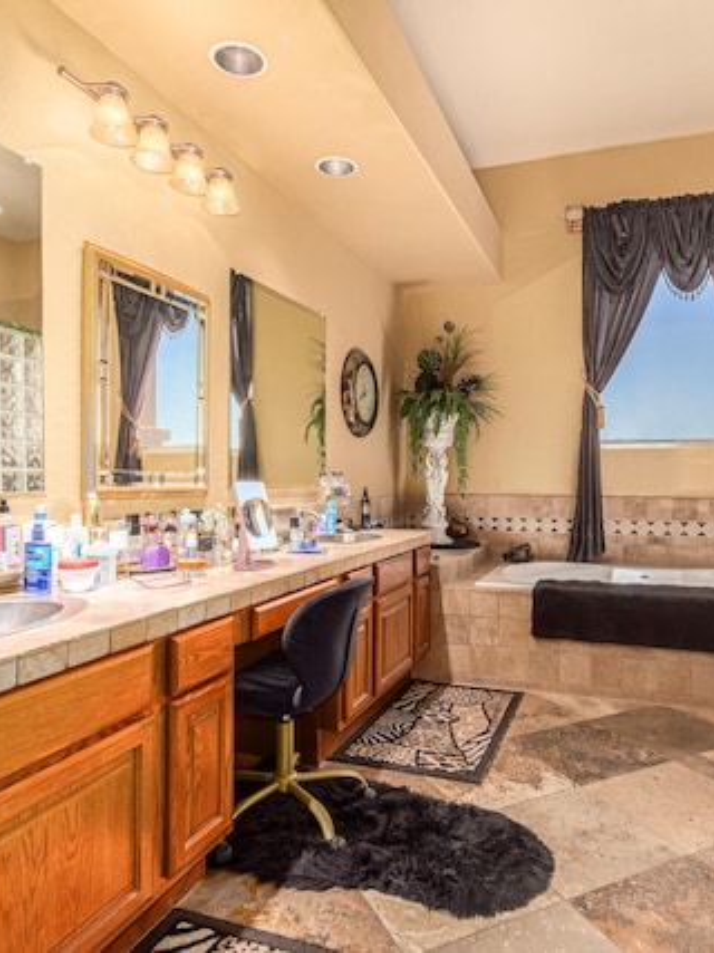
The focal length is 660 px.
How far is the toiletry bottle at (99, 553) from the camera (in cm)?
183.7
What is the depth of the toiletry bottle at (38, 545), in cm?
164.6
